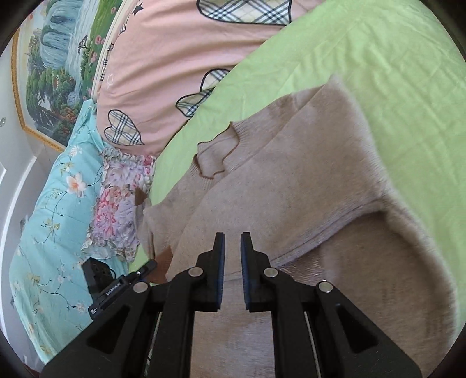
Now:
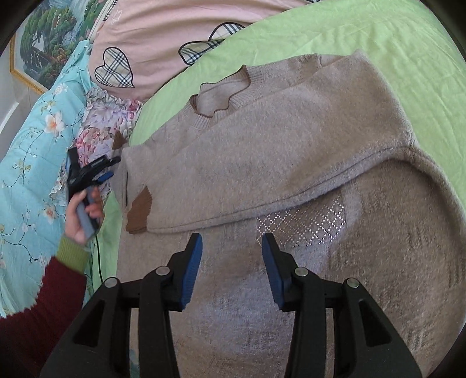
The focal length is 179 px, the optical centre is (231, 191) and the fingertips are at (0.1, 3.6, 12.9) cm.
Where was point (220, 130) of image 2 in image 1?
[216, 194]
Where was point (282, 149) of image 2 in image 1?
[267, 213]
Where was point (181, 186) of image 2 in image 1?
[194, 247]
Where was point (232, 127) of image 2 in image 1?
[226, 190]
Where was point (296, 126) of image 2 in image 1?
[278, 187]
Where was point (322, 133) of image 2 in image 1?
[299, 189]
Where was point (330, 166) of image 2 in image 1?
[303, 232]
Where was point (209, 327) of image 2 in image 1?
[225, 362]
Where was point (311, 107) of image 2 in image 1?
[291, 163]
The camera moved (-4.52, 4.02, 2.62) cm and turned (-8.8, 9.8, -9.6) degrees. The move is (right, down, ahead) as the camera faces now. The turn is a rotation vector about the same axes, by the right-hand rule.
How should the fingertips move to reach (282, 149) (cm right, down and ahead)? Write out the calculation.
In image 1: (267, 213)
Lens distortion: small
With the camera's turn undone = (267, 213) rotated by (8.8, -9.8, 9.6) degrees = (234, 188)
Disparity in x = 234 − 282 = -48 px
Pixels from centre = 234 − 231 = 3 px
Depth = (focal length × move right − pixels from centre × move ahead) ÷ disparity = (179 × (-4.52) − 3 × 2.62) ÷ (-48) = (-809.08 − 7.86) ÷ (-48) = -816.94 ÷ (-48) = 17.0 cm
Right of the camera ≈ 5.1 cm
Down from the camera ≈ -4.2 cm
Offset = (right, down, depth) − fingertips = (5.1, -4.2, 17.0) − (0.1, 3.6, 12.9) = (5.0, -7.8, 4.1) cm
Would closing now pinch that exact spot? no
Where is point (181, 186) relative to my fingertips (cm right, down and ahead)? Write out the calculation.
In image 1: (194, 247)
Lens distortion: small
With the camera's turn undone = (194, 247) rotated by (8.8, -9.8, 9.6) degrees = (156, 211)
Disparity in x = 156 − 181 = -25 px
Pixels from centre = 156 − 231 = -75 px
Depth = (focal length × move right − pixels from centre × move ahead) ÷ disparity = (179 × (-4.52) − (-75) × 2.62) ÷ (-25) = (-809.08 − (-196.5)) ÷ (-25) = -612.58 ÷ (-25) = 24.5 cm
Right of the camera = (x − centre x) × depth ÷ focal length = (181 − 231) × 24.5 ÷ 179 = -6.8 cm
Down from the camera = (y − centre y) × depth ÷ focal length = (186 − 191) × 24.5 ÷ 179 = -0.7 cm
Offset = (right, down, depth) − fingertips = (-6.8, -0.7, 24.5) − (0.1, 3.6, 12.9) = (-6.9, -4.3, 11.6) cm
Would closing now pinch that exact spot? no
